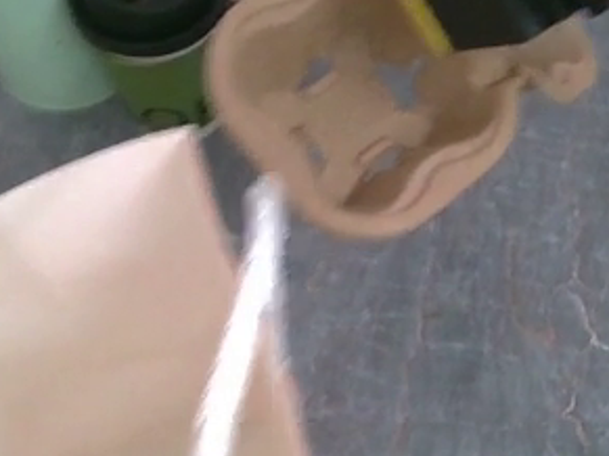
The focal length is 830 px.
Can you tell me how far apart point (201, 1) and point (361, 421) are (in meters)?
0.24

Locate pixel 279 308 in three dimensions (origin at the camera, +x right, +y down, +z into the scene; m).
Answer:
(-0.015, 0.048, 0.483)

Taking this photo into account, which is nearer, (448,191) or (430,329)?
(448,191)

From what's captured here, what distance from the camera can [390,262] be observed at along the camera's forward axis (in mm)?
495

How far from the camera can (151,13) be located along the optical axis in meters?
0.44

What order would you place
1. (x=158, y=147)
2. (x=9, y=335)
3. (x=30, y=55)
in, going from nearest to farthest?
(x=158, y=147)
(x=9, y=335)
(x=30, y=55)

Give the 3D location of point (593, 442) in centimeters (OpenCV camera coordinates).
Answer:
(15.6, 11.6, 43.6)

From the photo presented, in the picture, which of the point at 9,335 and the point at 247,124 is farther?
the point at 247,124

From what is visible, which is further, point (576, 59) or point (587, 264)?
point (587, 264)

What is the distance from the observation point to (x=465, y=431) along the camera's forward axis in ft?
1.45

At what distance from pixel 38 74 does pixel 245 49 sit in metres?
0.27

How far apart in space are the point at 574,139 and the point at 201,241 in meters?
0.35

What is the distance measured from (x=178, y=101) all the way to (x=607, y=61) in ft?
0.95

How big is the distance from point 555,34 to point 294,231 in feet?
0.75

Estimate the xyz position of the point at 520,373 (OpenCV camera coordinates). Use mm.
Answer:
(121, 82, 457)

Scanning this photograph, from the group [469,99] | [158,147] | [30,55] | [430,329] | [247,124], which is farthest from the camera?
[30,55]

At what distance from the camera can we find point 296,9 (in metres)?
0.31

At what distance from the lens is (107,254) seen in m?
0.25

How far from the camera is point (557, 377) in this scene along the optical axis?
0.46 metres

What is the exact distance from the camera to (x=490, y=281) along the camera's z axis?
1.595 feet

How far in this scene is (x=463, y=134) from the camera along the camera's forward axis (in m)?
0.32

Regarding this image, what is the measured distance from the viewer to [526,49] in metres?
0.32

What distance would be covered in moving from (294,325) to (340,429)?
6.8 centimetres
